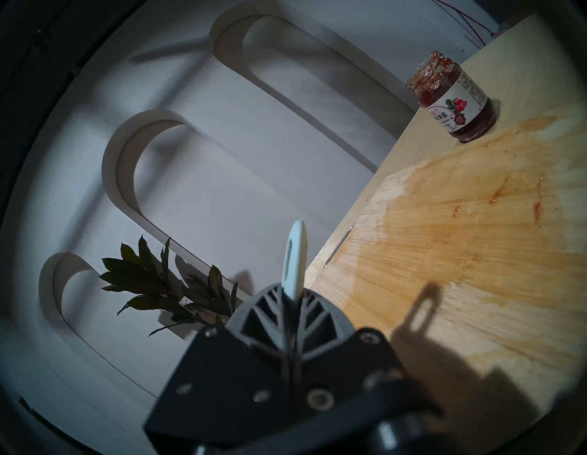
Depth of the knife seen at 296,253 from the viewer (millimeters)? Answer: 112 millimeters
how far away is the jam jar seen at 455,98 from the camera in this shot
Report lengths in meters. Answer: 0.182 meters
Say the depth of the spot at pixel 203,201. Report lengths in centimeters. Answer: 169.9 centimeters
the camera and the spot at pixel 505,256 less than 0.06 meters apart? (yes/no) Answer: No
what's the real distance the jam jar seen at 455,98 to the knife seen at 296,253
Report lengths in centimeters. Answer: 21.7 centimeters
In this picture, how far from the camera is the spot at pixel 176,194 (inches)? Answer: 66.2 inches
